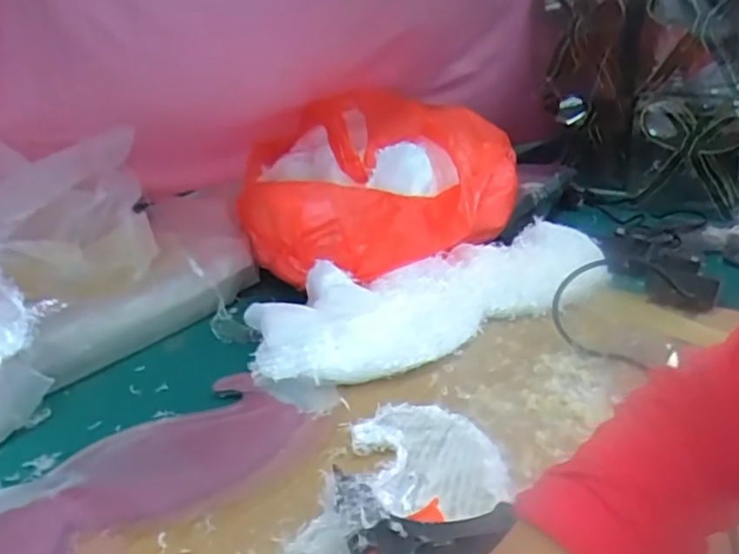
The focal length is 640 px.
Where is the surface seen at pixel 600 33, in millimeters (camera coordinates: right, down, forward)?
(439, -463, 1200)

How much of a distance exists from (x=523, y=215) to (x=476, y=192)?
208mm

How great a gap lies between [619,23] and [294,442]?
3.390 ft

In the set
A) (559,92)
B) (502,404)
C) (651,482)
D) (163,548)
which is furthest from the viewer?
(559,92)

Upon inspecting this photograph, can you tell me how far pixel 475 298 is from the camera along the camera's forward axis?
2.354 ft

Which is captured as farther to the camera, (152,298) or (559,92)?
(559,92)

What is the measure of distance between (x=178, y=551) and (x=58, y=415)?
254 mm

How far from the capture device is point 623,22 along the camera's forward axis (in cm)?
118.1

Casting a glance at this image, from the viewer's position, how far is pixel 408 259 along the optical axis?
722 mm

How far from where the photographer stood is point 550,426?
0.537 metres

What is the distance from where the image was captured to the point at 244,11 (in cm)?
60.0

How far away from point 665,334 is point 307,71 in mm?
575

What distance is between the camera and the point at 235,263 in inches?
31.80

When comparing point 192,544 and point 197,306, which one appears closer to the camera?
point 192,544

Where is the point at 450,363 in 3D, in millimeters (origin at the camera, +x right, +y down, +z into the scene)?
(82, 87, 639)

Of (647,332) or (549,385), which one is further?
(647,332)

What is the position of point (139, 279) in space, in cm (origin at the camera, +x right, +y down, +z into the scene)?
(-24.6, 0.2, 69.4)

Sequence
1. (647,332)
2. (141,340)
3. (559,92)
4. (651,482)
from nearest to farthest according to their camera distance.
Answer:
(651,482), (647,332), (141,340), (559,92)

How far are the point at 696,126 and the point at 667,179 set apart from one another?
0.099 m

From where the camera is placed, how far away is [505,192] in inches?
33.04

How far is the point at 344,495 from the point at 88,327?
377 mm

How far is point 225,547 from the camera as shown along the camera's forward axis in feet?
1.457

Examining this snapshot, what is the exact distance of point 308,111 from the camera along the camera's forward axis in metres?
1.032
